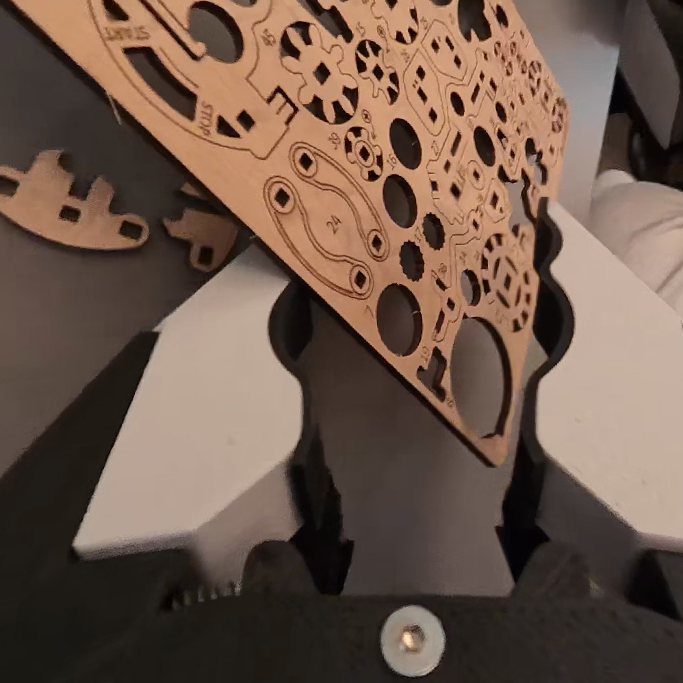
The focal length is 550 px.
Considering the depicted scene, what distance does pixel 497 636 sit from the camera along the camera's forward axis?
2.10 inches

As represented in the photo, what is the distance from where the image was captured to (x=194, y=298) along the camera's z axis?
0.105 meters

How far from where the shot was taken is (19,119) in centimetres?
11.7

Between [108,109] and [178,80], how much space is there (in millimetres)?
43

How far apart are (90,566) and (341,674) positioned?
0.104 feet

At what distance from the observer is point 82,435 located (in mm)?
84

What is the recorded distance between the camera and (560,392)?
3.07 inches

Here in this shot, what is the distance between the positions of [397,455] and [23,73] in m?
0.141

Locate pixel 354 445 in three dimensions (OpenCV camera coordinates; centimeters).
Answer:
(0.6, 3.0, 17.5)

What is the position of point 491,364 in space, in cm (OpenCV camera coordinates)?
(5.9, 0.8, 20.8)

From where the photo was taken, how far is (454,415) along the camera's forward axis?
0.137 metres

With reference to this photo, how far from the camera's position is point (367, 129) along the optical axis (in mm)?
120

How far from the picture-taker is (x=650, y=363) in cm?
7.9

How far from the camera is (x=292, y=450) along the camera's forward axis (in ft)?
0.252

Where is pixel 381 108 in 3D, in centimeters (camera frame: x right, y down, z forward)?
(1.0, -5.5, 12.4)
